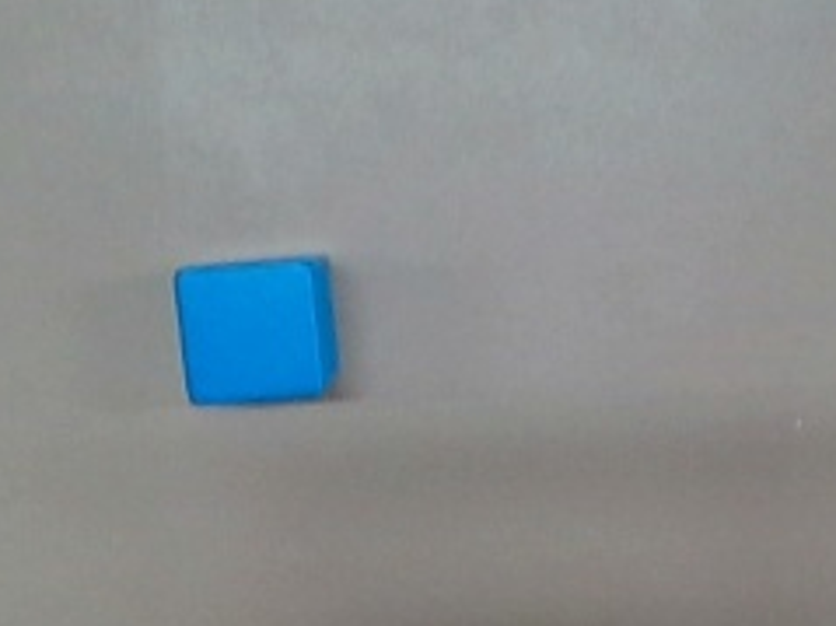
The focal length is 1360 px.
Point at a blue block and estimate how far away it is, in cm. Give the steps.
Position in the image: (260, 340)
Edge pixels: (179, 339), (332, 325)
Apparent size = √((332 − 179)² + (339 − 325)²) = 154 px
Actual size ≈ 5.5 cm
Depth = focal length × actual size / apparent size = 1360 × 5.5 / 154 = 48.6 cm
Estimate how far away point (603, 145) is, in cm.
51.6
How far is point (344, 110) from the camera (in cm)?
51.5
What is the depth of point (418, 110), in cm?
51.4
